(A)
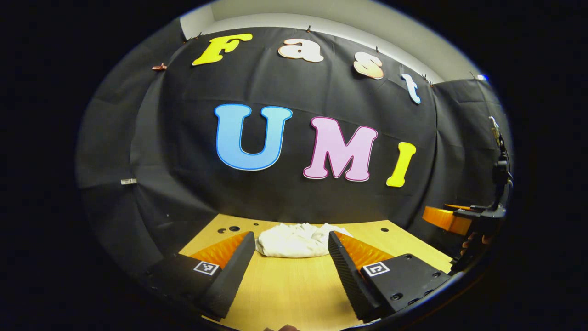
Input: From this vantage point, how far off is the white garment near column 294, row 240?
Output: approximately 532 millimetres
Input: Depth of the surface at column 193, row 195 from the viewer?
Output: approximately 641 millimetres
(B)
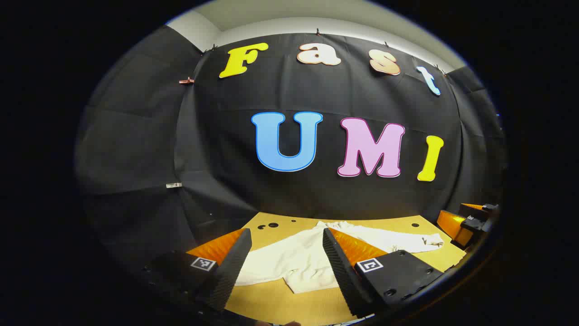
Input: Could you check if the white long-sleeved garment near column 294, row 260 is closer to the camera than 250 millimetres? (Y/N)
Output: N
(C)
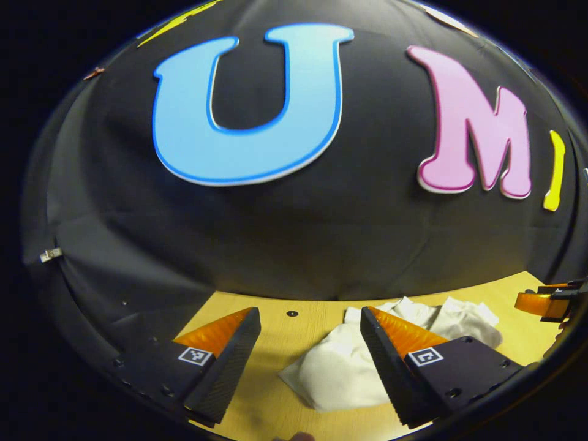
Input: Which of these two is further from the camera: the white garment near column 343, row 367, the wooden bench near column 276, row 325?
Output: the wooden bench
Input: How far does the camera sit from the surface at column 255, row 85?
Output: approximately 199 millimetres
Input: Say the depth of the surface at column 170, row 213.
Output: approximately 315 millimetres
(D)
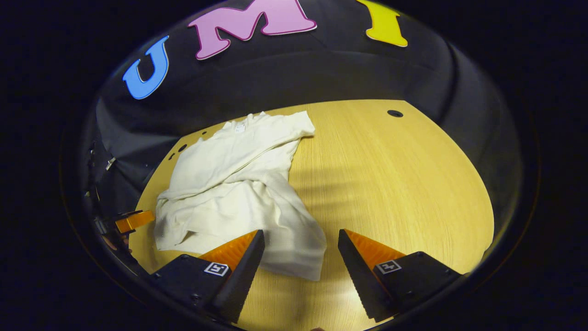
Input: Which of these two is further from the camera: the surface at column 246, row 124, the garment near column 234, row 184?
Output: the surface at column 246, row 124
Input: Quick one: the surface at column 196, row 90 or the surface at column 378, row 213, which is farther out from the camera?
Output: the surface at column 196, row 90
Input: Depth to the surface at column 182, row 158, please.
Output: approximately 355 millimetres
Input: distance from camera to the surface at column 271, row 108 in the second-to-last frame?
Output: approximately 212 millimetres
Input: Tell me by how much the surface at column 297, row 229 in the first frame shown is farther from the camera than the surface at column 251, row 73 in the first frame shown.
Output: approximately 149 millimetres
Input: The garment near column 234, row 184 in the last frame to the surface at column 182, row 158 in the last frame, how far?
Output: approximately 240 millimetres
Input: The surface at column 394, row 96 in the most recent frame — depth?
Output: approximately 432 millimetres
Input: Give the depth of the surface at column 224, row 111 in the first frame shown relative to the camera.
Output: approximately 540 millimetres
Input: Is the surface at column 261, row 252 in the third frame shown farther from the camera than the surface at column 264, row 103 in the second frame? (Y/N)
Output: N
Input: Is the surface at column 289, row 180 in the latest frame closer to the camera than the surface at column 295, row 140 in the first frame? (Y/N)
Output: Y
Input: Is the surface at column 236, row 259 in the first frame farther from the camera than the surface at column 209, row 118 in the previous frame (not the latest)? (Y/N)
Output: N
